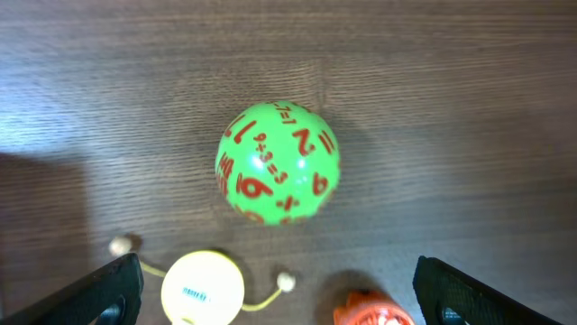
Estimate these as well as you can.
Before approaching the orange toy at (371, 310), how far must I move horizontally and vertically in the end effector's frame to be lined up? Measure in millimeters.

In the gripper's frame, pointing the fingers straight at the orange toy at (371, 310) calls for a shift of 52mm to the right and 84mm down.

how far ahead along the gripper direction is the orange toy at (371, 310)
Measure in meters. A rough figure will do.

0.05m.

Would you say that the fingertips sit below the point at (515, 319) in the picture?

No.

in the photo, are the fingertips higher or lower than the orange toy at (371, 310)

The fingertips are higher in the photo.

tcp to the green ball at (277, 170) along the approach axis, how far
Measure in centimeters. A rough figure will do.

About 4cm along the axis.

